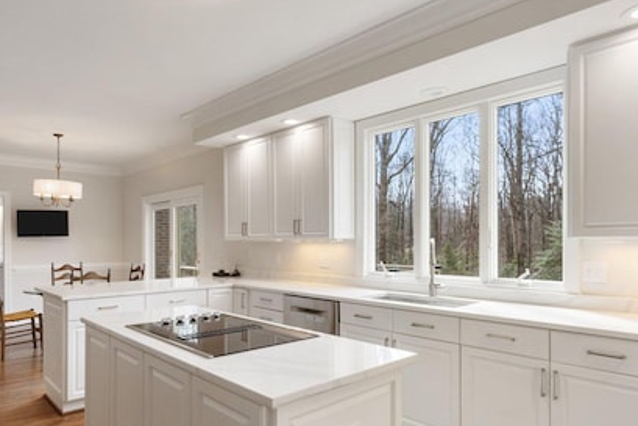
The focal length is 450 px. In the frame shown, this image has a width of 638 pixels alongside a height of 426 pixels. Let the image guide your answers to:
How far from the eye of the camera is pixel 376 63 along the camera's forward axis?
9.93 ft

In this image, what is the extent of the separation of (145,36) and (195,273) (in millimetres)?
3797

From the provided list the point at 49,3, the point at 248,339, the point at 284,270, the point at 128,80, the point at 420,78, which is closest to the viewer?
the point at 248,339

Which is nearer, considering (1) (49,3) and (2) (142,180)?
(1) (49,3)

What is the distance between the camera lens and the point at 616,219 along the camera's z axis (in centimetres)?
232

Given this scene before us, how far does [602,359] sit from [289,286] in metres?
2.46

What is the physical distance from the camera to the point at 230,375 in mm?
1332

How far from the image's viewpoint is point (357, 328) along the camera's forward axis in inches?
123

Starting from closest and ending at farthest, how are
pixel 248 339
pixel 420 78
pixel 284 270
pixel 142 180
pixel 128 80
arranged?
pixel 248 339
pixel 420 78
pixel 128 80
pixel 284 270
pixel 142 180

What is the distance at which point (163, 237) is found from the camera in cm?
687

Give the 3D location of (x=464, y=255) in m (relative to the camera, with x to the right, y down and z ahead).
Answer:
(1.07, 0.32, 3.43)

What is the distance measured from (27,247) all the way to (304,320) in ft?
18.0

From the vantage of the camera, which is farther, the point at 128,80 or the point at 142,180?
the point at 142,180

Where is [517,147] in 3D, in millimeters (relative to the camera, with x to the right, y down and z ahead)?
(1337, -437, 3204)

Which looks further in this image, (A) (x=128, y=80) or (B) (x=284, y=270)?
(B) (x=284, y=270)

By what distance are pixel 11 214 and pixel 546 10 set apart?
23.6 ft

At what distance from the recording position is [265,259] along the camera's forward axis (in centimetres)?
495

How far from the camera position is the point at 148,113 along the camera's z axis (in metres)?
4.55

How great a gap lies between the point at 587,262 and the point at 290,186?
237cm

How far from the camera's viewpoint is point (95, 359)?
2111mm

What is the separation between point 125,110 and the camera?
4432mm

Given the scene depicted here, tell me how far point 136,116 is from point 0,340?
113 inches

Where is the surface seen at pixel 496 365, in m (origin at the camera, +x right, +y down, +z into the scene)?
(0.95, 0.83, 2.44)
